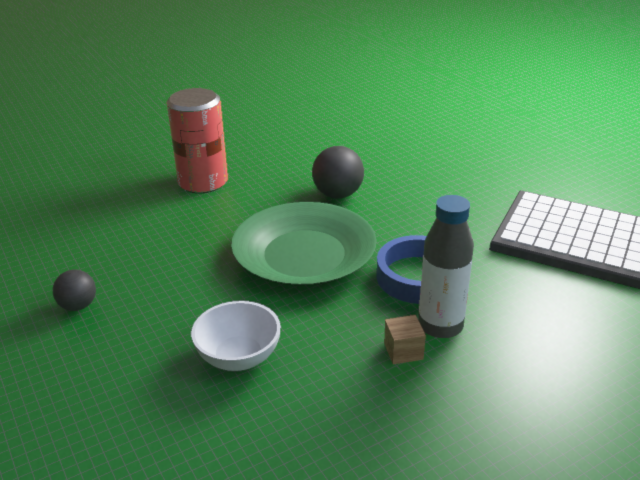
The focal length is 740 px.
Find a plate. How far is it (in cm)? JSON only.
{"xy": [304, 242], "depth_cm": 85.6}
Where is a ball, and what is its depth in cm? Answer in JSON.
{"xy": [74, 290], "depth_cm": 73.9}
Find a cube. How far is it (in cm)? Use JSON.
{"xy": [404, 339], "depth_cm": 67.8}
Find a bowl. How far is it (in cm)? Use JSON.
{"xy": [236, 335], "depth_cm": 72.3}
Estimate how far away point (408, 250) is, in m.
0.830
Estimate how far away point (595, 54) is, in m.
1.358
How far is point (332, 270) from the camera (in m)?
0.809
